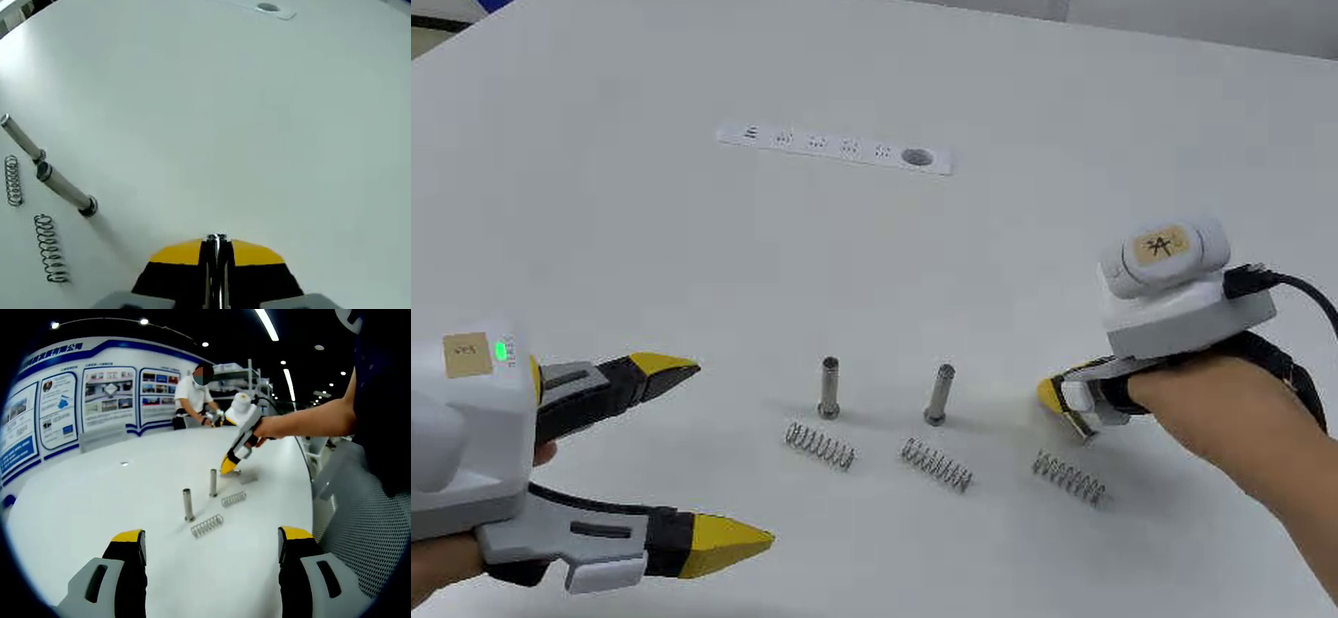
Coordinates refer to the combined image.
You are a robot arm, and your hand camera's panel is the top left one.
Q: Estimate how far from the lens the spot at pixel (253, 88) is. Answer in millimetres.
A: 206 millimetres.
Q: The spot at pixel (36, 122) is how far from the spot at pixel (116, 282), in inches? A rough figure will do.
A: 8 inches.
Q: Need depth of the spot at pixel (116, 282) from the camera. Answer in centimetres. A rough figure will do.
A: 12 centimetres.
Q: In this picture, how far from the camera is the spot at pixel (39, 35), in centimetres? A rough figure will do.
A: 33 centimetres.
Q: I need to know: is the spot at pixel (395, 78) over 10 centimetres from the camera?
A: Yes.
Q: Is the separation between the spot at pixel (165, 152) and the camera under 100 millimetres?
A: No.
